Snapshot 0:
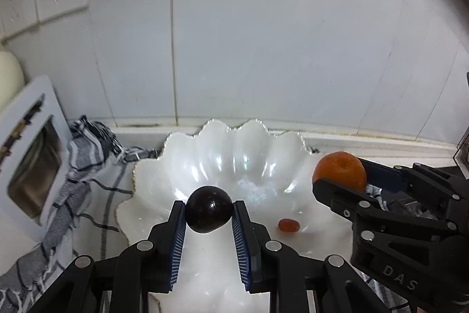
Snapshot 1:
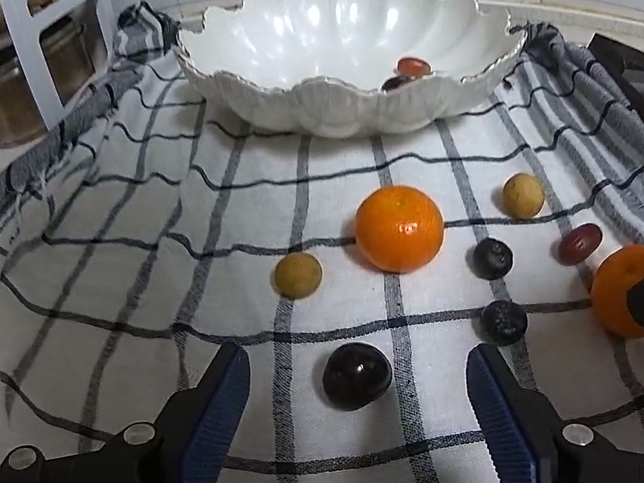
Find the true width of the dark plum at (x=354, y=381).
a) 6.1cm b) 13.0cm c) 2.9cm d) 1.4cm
c
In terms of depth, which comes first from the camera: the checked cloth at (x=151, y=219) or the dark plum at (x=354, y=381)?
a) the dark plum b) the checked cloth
a
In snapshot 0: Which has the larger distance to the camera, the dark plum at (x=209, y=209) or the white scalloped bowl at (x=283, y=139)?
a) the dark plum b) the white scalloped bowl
b
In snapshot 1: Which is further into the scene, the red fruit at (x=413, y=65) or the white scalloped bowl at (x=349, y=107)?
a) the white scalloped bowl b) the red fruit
b
